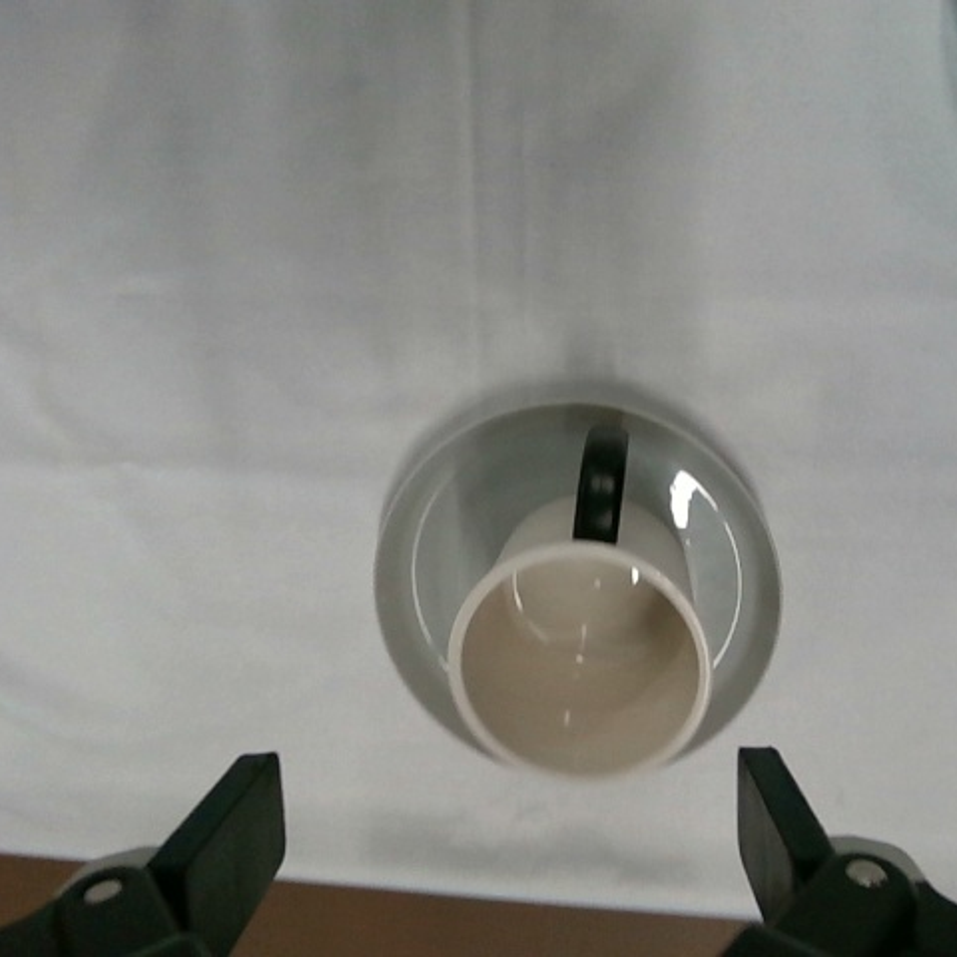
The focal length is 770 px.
Measured left/right from the fingertips, the mug at column 581, row 662 sits 0.9 inches to the right.
For the fingertips to be even with the mug at column 581, row 662, the arm must advance 7.4 inches.
